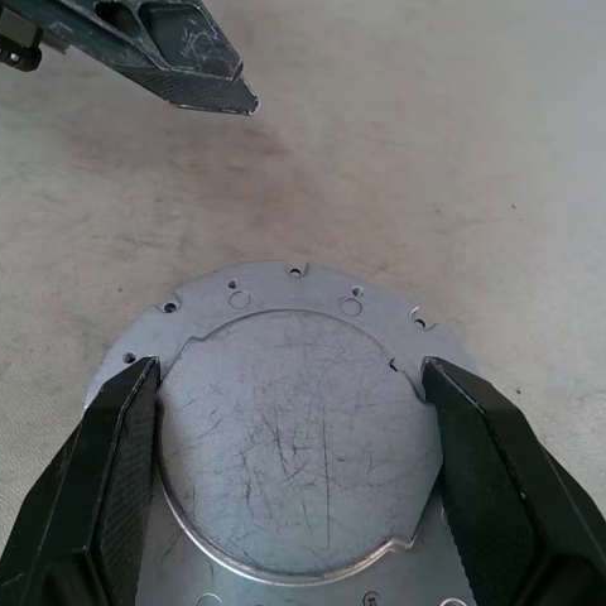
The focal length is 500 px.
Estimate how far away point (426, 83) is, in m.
0.21
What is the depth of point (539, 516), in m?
0.07
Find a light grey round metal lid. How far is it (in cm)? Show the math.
Location: (301, 442)
Endpoints: (108, 353), (434, 479)
Apparent span = √((434 - 108)² + (479 - 353)²) = 350 px
Actual span ≈ 7.0 cm
Distance from the camera = focal length · actual span / apparent span = 500 · 7.0 / 350 = 10.0 cm
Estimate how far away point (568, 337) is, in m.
0.14
